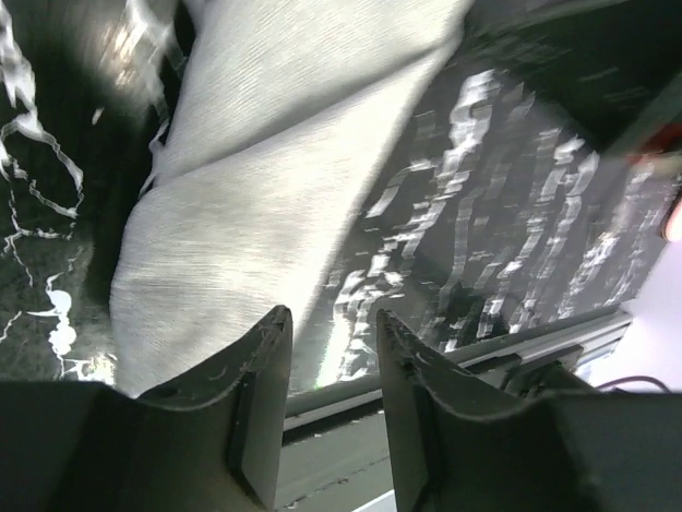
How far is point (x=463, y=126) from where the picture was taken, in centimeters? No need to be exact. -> 24 cm
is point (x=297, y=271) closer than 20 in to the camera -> Yes
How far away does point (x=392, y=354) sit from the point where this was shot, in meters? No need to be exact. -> 0.11 m
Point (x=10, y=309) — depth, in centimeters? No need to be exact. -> 14 cm
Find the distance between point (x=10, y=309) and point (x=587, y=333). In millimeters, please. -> 656 mm
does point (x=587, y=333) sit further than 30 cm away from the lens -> Yes
